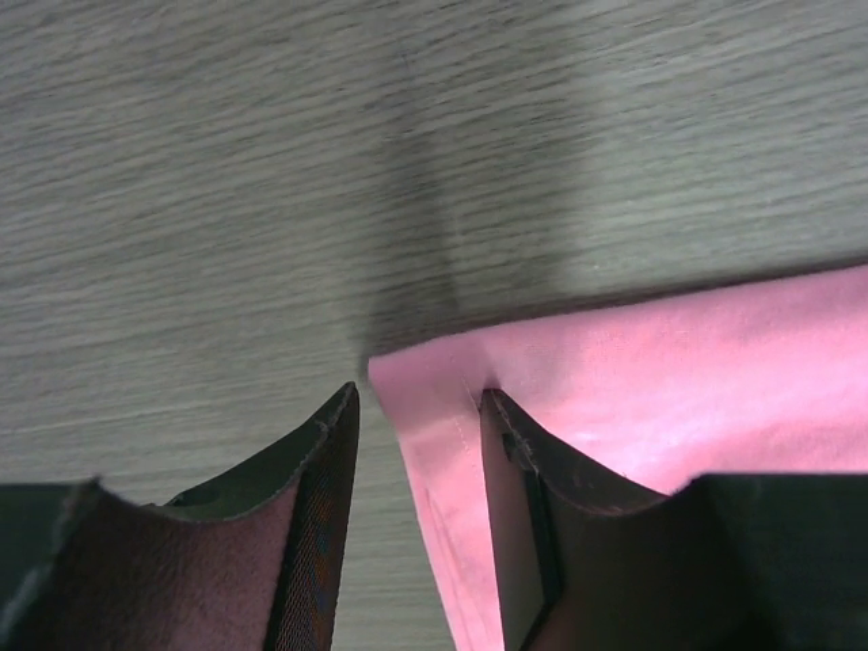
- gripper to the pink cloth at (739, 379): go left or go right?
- right
